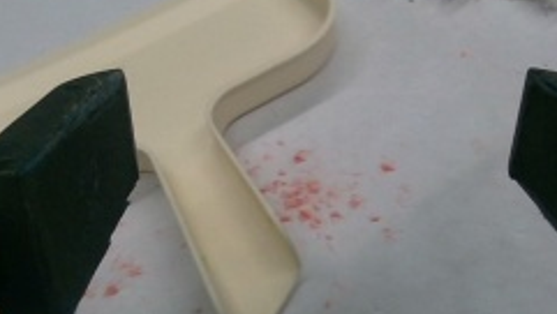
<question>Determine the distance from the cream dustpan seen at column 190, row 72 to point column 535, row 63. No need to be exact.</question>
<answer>15 centimetres</answer>
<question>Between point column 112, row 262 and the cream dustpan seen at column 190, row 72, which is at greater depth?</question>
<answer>the cream dustpan seen at column 190, row 72</answer>
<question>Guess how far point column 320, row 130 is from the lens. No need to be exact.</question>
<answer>19 centimetres</answer>
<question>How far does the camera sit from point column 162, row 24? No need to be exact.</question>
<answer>25 centimetres</answer>
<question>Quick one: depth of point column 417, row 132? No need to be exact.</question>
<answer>18 centimetres</answer>
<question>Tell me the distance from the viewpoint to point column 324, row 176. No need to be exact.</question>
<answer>18 centimetres</answer>
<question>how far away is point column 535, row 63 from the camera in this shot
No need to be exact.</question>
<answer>19 centimetres</answer>
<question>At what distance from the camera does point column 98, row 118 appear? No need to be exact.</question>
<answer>8 centimetres</answer>
